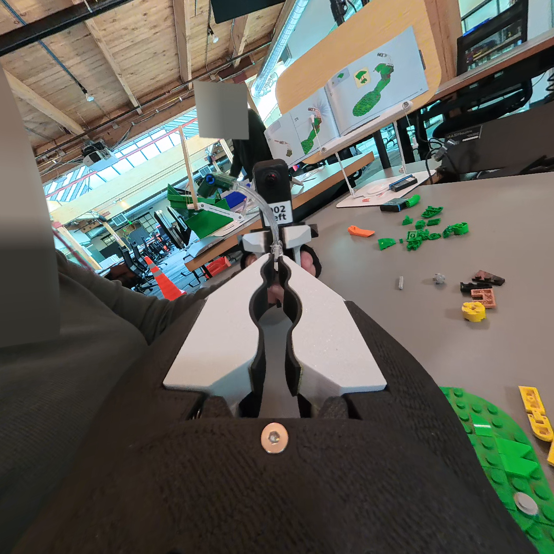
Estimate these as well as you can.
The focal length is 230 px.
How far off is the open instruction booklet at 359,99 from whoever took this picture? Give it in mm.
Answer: about 531 millimeters
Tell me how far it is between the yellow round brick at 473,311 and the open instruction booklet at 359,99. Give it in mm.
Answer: about 545 millimeters
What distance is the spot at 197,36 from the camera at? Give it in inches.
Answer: about 168.6 inches
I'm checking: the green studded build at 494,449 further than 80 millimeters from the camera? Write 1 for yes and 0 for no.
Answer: 1
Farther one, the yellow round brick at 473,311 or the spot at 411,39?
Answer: the spot at 411,39
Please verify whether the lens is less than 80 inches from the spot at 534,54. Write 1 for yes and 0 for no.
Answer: 1
